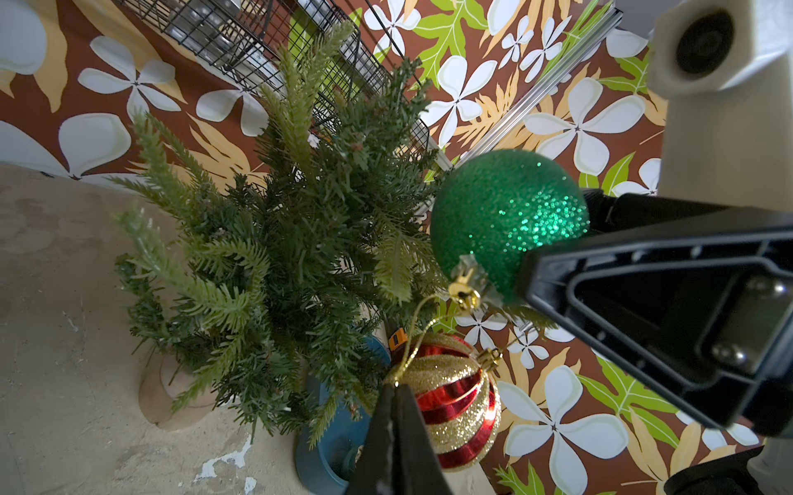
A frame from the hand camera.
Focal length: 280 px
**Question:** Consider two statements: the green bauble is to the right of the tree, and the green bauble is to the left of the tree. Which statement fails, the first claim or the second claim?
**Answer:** the second claim

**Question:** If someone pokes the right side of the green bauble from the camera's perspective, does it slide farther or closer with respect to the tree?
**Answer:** closer

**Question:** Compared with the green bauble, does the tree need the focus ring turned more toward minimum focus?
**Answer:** no

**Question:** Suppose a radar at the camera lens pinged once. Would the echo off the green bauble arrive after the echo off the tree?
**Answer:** no

